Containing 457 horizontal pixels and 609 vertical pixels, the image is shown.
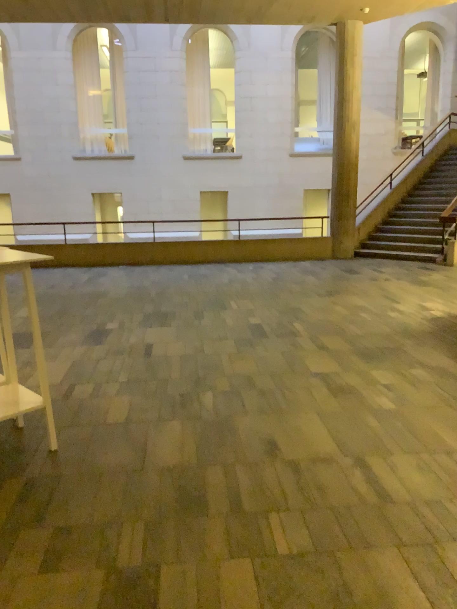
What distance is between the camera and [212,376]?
4.22 m

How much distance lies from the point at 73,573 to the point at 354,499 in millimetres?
1347

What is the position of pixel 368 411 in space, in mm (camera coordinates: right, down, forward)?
(977, 786, 3518)

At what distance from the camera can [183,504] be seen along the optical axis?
2.53 m

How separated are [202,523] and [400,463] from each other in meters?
1.20

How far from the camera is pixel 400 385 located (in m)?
3.96

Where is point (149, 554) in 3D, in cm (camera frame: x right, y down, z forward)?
(-33, 110, 218)

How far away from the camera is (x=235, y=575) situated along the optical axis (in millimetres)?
2061

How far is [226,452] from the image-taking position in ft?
9.92

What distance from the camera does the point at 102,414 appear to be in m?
3.54

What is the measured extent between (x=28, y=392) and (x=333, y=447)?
6.24 ft

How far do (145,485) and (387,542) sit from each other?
123 cm

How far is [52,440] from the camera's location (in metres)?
3.03

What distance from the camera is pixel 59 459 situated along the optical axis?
116 inches

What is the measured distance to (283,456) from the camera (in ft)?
9.71

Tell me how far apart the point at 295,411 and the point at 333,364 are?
102cm

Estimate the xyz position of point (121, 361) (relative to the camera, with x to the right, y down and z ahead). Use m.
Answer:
(-0.95, 0.57, 4.55)
